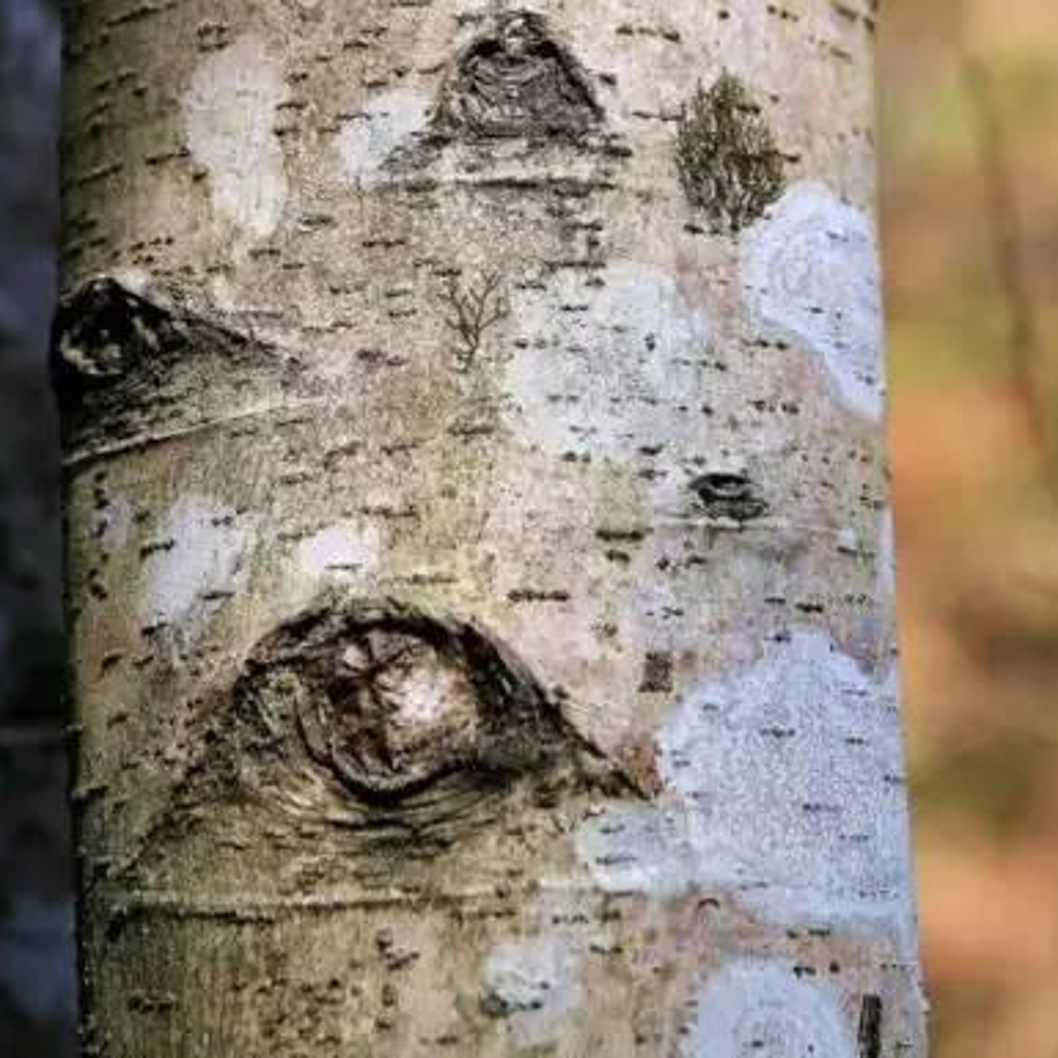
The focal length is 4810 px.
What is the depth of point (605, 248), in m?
1.124
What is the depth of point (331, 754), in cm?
110.0
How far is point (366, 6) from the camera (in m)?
1.141
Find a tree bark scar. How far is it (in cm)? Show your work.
Position in the image: (380, 732)
Edge pixels: (204, 748), (567, 721)
Span in pixels = √((567 - 204)² + (748 - 721)²) = 364 px
Actual span ≈ 8.3 cm
Distance = focal length · actual span / span in pixels = 4810 · 8.3 / 364 = 109.7 cm
